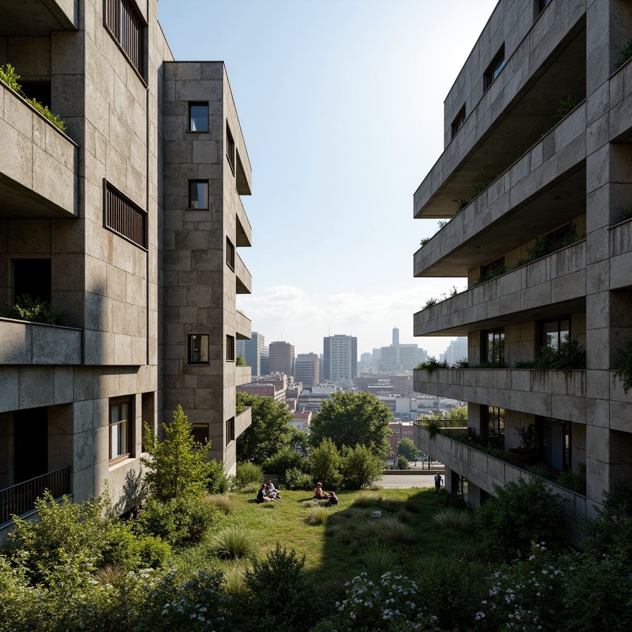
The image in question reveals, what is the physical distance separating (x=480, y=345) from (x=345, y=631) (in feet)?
62.8

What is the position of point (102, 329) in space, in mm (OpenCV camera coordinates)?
(-6762, 420, 14219)

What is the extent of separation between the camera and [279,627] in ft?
29.5

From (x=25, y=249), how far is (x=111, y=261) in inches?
99.0

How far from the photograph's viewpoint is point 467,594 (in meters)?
9.66

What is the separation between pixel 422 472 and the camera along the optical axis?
5094cm

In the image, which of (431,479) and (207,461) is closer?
(207,461)

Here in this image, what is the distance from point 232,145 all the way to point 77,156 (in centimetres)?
1461

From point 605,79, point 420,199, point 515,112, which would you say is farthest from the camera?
point 420,199

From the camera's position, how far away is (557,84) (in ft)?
50.1

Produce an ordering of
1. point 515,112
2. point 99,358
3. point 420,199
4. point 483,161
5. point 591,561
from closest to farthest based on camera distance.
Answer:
1. point 591,561
2. point 99,358
3. point 515,112
4. point 483,161
5. point 420,199

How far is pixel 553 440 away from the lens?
17.7 meters

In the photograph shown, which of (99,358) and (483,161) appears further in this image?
(483,161)

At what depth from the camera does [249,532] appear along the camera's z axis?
53.2 ft

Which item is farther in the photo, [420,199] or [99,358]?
[420,199]

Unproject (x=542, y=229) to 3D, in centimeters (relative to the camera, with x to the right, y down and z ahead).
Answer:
(905, -346, 1795)

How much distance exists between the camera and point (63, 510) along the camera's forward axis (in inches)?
431

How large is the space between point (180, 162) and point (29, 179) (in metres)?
12.4

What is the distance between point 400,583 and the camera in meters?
10.2

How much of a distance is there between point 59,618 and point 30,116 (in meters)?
11.0

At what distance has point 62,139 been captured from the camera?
12.3 metres

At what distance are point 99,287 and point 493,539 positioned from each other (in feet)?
47.6

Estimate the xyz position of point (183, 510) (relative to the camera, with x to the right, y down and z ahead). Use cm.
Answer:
(-475, 699, 1614)
